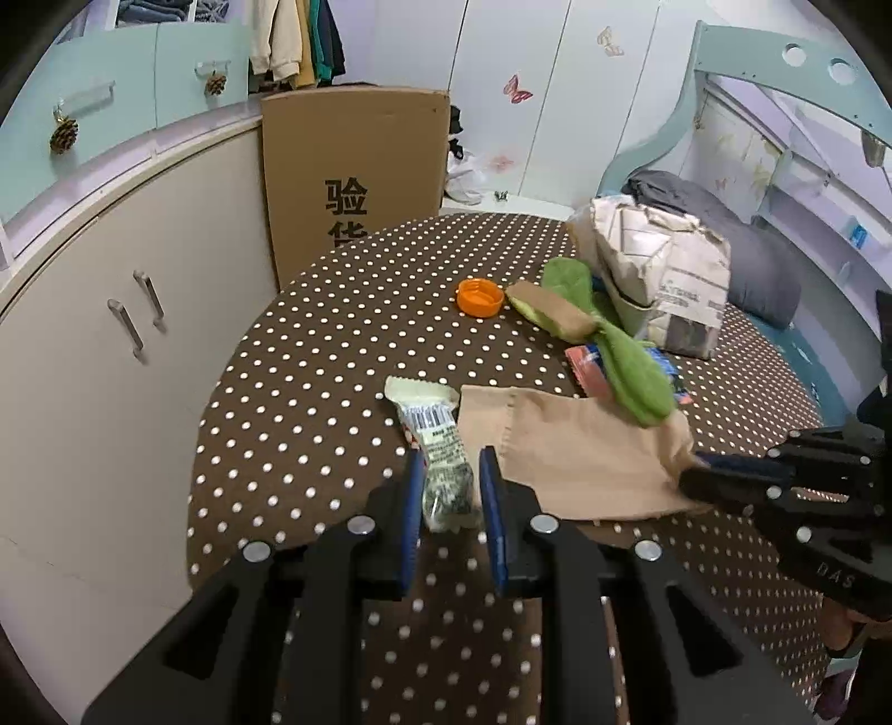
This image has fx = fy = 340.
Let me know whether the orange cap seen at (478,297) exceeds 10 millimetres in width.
Yes.
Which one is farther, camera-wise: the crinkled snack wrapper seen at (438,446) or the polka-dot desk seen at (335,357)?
I'd go with the polka-dot desk.
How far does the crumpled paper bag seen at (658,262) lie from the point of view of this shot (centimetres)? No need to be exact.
I'd estimate 20 centimetres.
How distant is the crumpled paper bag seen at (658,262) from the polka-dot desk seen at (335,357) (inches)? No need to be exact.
The distance is about 9 inches.
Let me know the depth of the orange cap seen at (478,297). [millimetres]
Depth: 226 millimetres.
